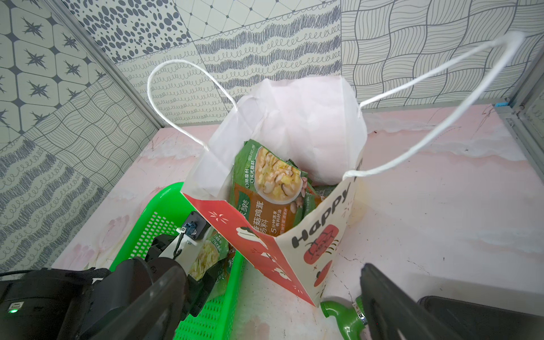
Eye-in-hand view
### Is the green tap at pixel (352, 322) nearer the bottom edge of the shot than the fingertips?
Yes.

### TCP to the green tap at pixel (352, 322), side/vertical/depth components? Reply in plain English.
Approximately 117 mm to the right, 221 mm down and 88 mm forward.

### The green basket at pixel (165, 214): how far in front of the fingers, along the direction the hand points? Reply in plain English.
Roughly 290 mm ahead of the tips.

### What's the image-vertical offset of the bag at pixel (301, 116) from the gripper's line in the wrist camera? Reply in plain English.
About 21 mm up.

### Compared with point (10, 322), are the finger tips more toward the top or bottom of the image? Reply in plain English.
The finger tips are closer to the top edge than point (10, 322).

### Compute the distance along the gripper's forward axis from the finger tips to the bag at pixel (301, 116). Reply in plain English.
Roughly 233 mm.

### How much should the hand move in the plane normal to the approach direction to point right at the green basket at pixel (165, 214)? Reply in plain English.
To center the green basket at pixel (165, 214) on the tool axis, the gripper moves 250 mm to the left and 208 mm down.

